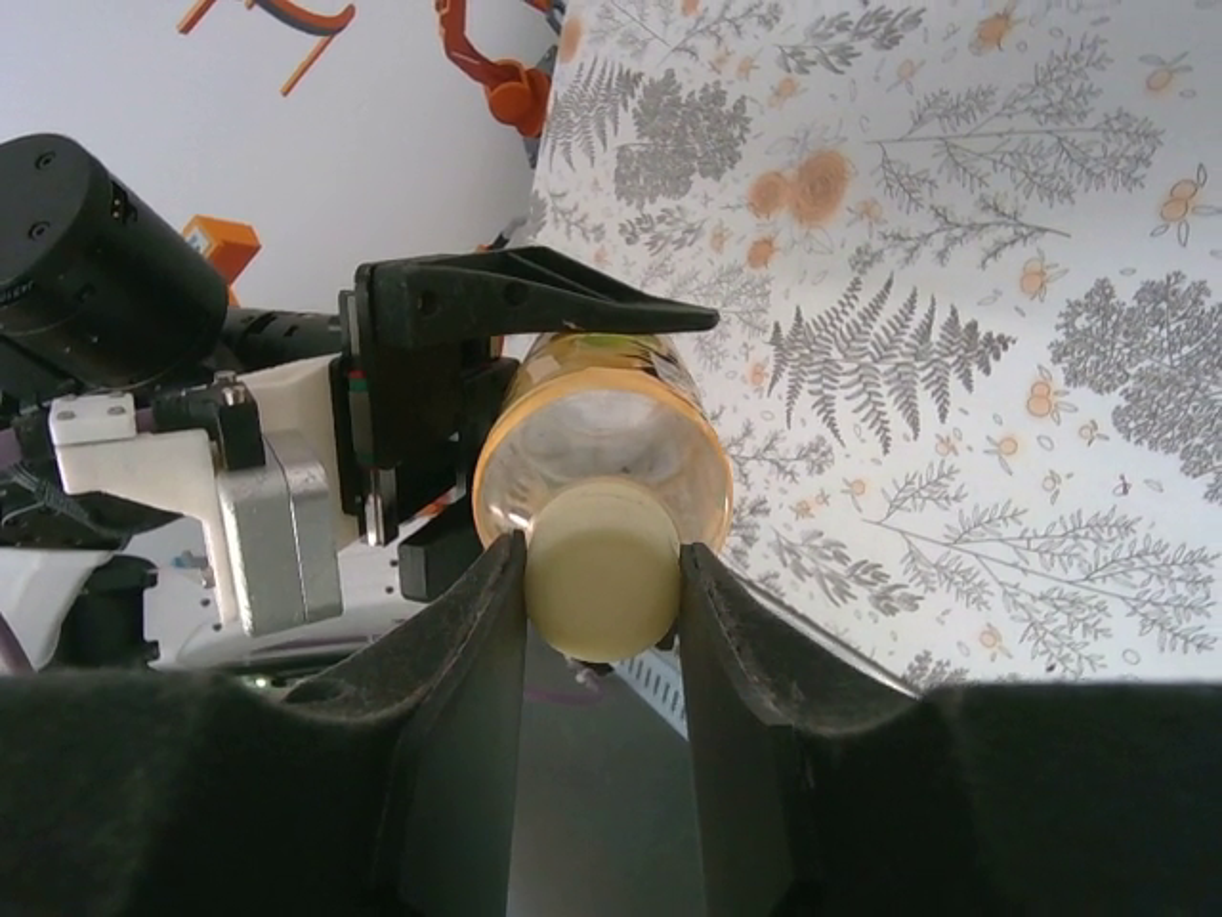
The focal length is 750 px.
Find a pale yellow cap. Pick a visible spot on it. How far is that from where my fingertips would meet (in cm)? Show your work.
Where the fingertips would meet: pixel (605, 552), depth: about 14.9 cm
Pale yellow cap: pixel (604, 539), depth: about 13.3 cm
Forward = object depth - fingertip depth = 13.3 - 14.9 = -1.6 cm
Right of the fingertips: about 0.0 cm
Down from the fingertips: about -0.4 cm
Distance = sqrt(forward^2 + right^2 + down^2) = sqrt((-1.6)^2 + 0.0^2 + (-0.4)^2) = 1.6 cm
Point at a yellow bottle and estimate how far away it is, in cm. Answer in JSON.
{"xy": [579, 421], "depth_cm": 16.8}
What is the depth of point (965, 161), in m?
0.390
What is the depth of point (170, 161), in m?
0.625
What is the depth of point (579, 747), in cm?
65.4
